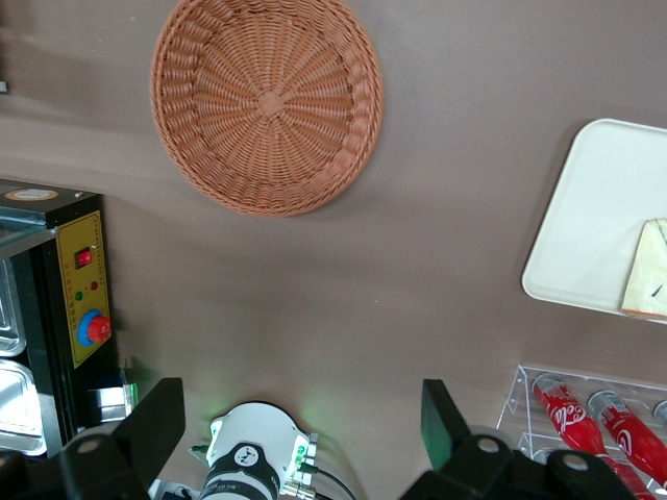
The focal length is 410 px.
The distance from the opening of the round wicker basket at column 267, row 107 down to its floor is 44 mm.
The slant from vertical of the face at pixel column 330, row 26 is 32 deg.
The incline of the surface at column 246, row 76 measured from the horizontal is 4 deg.
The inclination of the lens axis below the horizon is 69 deg.
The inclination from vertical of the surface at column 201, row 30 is 31 deg.
